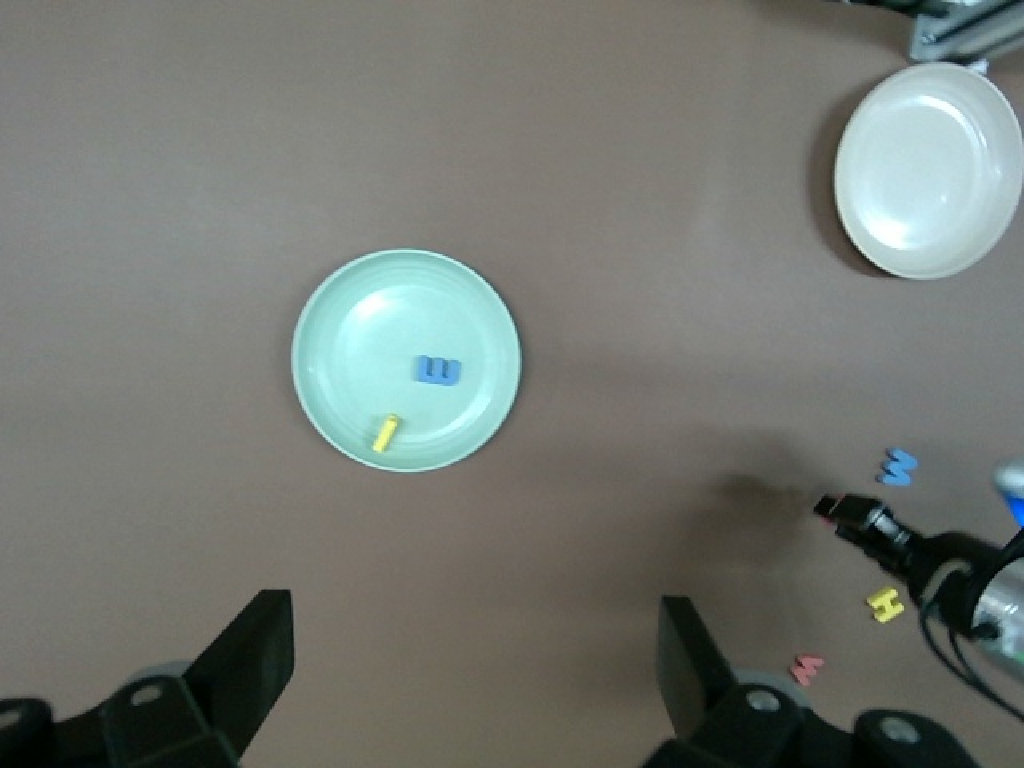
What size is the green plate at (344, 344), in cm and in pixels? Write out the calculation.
Physical size ≈ 20.2 cm
Edges: (292, 360), (520, 360)
Apparent size = 520 − 292 = 228 px
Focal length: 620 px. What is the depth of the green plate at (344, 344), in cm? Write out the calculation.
Distance from the camera = focal length × physical size / apparent size = 620 × 20.2 / 228 = 54.9 cm
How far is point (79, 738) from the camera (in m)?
0.100
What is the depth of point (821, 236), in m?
0.613
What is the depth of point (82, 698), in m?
0.582
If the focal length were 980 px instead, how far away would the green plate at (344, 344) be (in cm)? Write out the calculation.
Distance from the camera = focal length × physical size / apparent size = 980 × 20.2 / 228 = 86.8 cm
